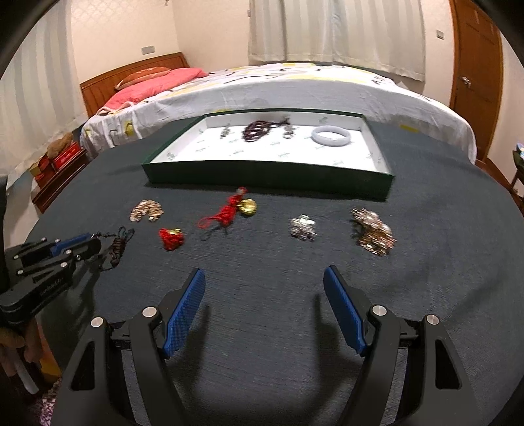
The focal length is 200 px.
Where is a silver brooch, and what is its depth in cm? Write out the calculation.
Pixel: (303, 227)
Edge pixels: (302, 214), (302, 240)
Apparent size = 240 - 214 = 26 px
Physical size ≈ 2.2 cm
Distance = focal length · physical size / apparent size = 200 · 2.2 / 26 = 16.9 cm
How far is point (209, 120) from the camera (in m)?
0.38
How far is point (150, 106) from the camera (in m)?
0.65
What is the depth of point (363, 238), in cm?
16.0
